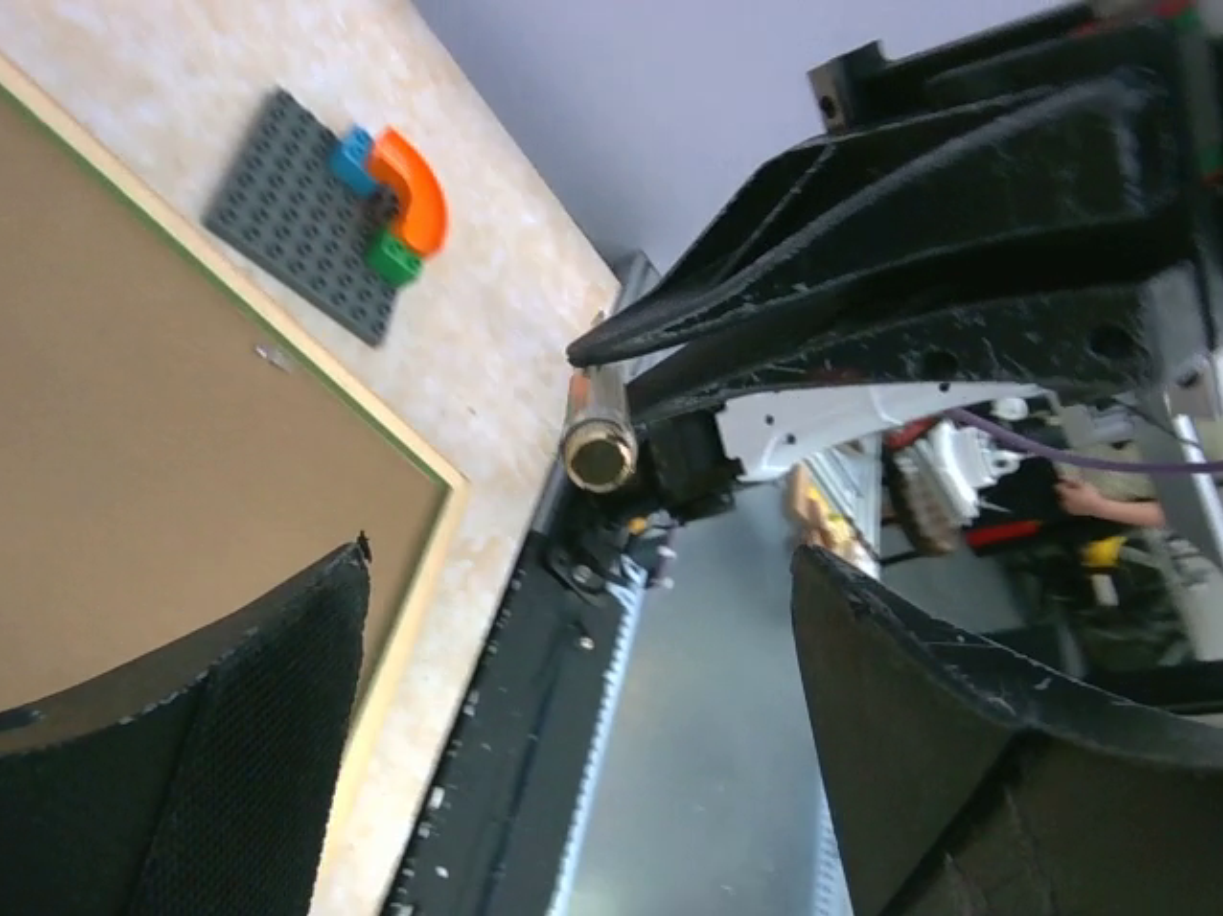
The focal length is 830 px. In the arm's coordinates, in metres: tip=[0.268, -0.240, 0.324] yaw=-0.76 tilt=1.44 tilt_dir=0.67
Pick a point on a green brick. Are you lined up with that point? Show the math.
Green brick: pixel (395, 263)
Spot straight below the gripper: (31, 754)
Error right in the image ≈ 0.120 m
Error up in the image ≈ 0.328 m
Image right, in the arm's axes = (cos(yaw), sin(yaw)) = (cos(-0.76), sin(-0.76)) = (0.725, -0.689)
Image up, in the arm's axes = (-sin(yaw), cos(yaw)) = (0.689, 0.725)
Move = error right * image right + error up * image up = 0.120 * (0.725, -0.689) + 0.328 * (0.689, 0.725) = (0.313, 0.155) m
New position = tip + move = (0.268, -0.240) + (0.313, 0.155) = (0.581, -0.085) m
Length of the move = sqrt(0.313^2 + 0.155^2) = 0.349 m
Lined up (within 0.02 m)? 0.349 >= 0.02, so no
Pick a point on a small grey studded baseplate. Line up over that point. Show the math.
Small grey studded baseplate: pixel (288, 215)
Spot straight below the gripper: (31, 754)
Error right in the image ≈ 0.047 m
Error up in the image ≈ 0.325 m
Image right, in the arm's axes = (cos(yaw), sin(yaw)) = (cos(-0.76), sin(-0.76)) = (0.725, -0.689)
Image up, in the arm's axes = (-sin(yaw), cos(yaw)) = (0.689, 0.725)
Move = error right * image right + error up * image up = 0.047 * (0.725, -0.689) + 0.325 * (0.689, 0.725) = (0.258, 0.203) m
New position = tip + move = (0.268, -0.240) + (0.258, 0.203) = (0.526, -0.037) m
Length of the move = sqrt(0.258^2 + 0.203^2) = 0.328 m
Lined up before moving (within 0.02 m)? 0.328 >= 0.02, so no
